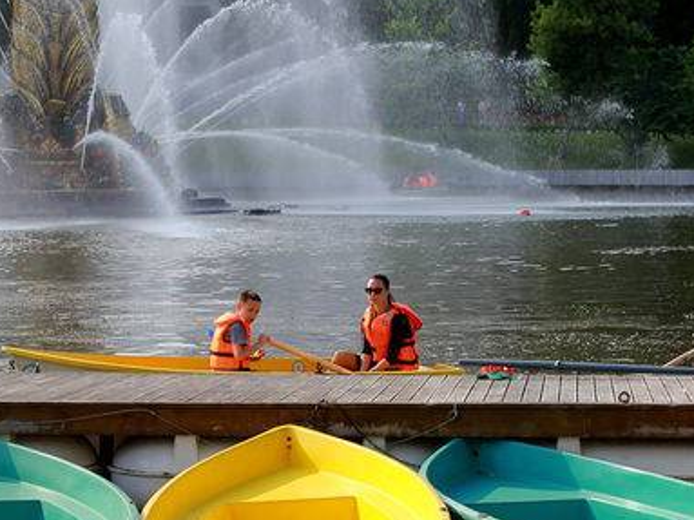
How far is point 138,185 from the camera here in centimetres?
5301

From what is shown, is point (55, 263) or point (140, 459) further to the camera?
point (55, 263)

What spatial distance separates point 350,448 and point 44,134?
135 feet

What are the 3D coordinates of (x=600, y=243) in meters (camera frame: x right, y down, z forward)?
(6.73, -0.44, 44.10)

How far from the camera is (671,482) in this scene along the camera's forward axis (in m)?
13.0

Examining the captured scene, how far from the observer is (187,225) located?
4845cm

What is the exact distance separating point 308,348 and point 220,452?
11.0 meters

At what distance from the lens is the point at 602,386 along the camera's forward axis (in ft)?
51.0

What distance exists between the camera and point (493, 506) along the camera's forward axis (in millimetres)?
13177

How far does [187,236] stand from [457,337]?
19.3 m

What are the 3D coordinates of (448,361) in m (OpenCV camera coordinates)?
(1.44, 1.45, 23.57)

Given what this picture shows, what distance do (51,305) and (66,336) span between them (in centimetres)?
386

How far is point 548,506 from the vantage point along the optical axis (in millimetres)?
13171

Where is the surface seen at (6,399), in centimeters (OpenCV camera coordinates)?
(-308, 126, 1460)

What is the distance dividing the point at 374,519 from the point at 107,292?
1950cm

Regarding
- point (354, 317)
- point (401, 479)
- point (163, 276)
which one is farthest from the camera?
point (163, 276)

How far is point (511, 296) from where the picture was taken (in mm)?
31624

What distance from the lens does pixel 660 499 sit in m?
13.0

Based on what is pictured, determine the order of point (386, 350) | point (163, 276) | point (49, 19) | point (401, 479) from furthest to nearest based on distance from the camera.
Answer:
1. point (49, 19)
2. point (163, 276)
3. point (386, 350)
4. point (401, 479)

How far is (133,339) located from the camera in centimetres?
2551

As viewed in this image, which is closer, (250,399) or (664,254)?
(250,399)

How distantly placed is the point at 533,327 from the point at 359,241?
16.3m

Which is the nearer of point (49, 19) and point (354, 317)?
point (354, 317)
